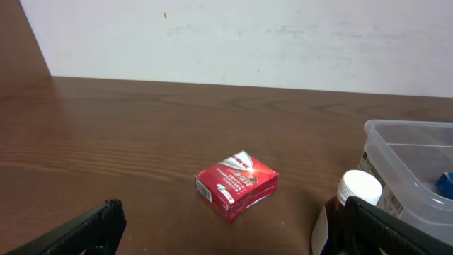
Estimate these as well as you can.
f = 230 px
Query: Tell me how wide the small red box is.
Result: It measures about 8.6 cm.
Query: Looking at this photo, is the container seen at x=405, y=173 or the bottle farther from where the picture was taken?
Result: The container, by depth.
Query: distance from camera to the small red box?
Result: 27.8 cm or so.
